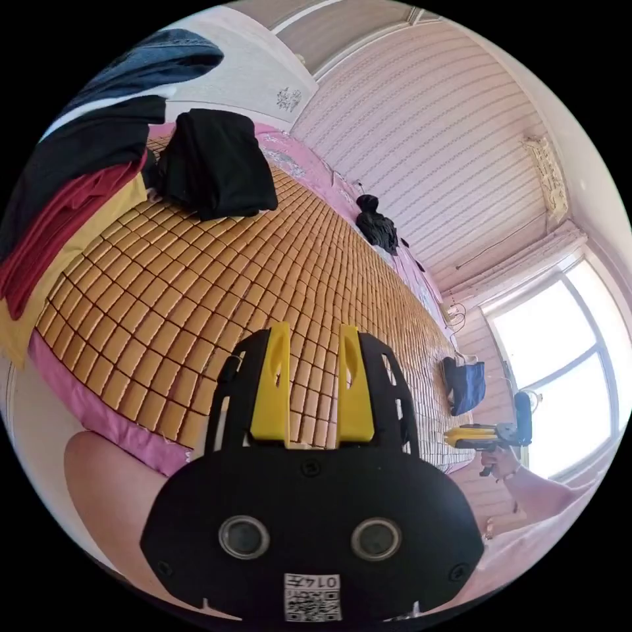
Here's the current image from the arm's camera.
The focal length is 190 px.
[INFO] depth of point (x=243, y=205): 25.9 centimeters
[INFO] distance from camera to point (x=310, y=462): 4.8 centimeters
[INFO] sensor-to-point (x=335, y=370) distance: 31.2 centimeters
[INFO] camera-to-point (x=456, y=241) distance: 152.2 centimeters
